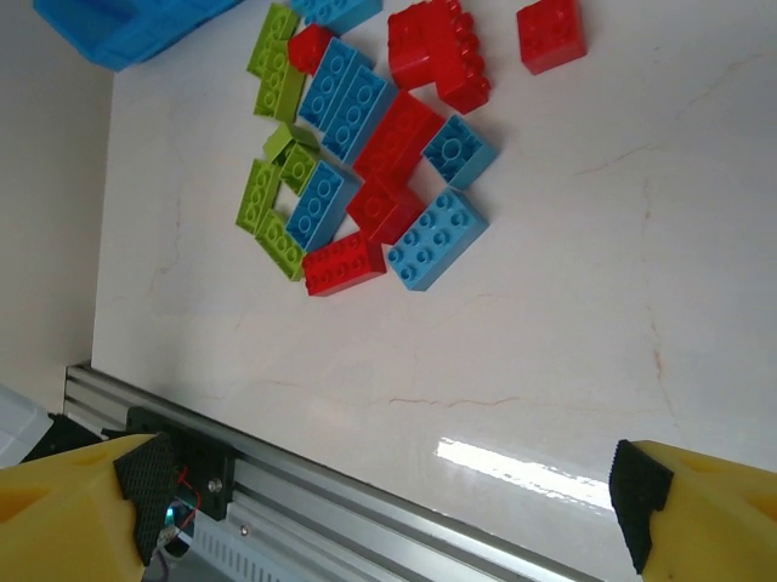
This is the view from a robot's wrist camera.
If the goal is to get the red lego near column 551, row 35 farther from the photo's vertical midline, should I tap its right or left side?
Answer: Left
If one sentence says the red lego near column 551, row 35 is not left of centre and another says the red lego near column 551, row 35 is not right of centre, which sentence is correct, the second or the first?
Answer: The first
